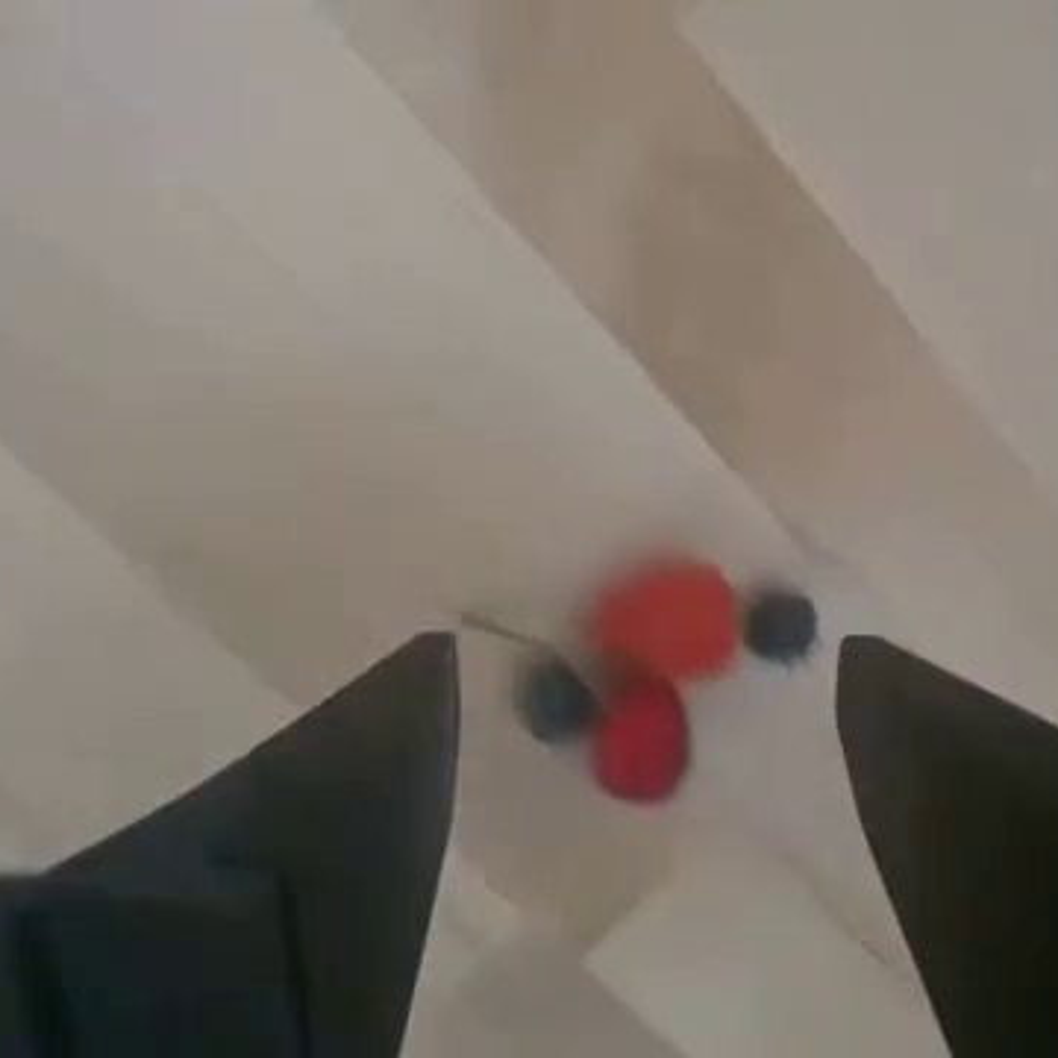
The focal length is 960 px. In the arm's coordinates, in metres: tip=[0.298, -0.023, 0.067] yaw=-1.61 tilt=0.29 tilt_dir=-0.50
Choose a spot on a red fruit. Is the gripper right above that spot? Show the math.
Red fruit: pixel (642, 739)
Spot straight below the gripper: (579, 584)
Error right in the picture ≈ 0.010 m
Error up in the picture ≈ -0.028 m
Picture right, in the arm's axes = (cos(yaw), sin(yaw)) = (cos(-1.61), sin(-1.61)) = (-0.039, -0.999)
Picture up, in the arm's axes = (-sin(yaw), cos(yaw)) = (0.999, -0.039)
Move = error right × picture right + error up × picture up = 0.010 × (-0.039, -0.999) + (-0.028) × (0.999, -0.039) = (-0.028, -0.009) m
Target = tip + move = (0.298, -0.023) + (-0.028, -0.009) = (0.270, -0.032) m
Length of the move = √((-0.028)² + (-0.009)²) = 0.029 m
Lined up (within 0.02 m)? 0.029 ≥ 0.02, so no
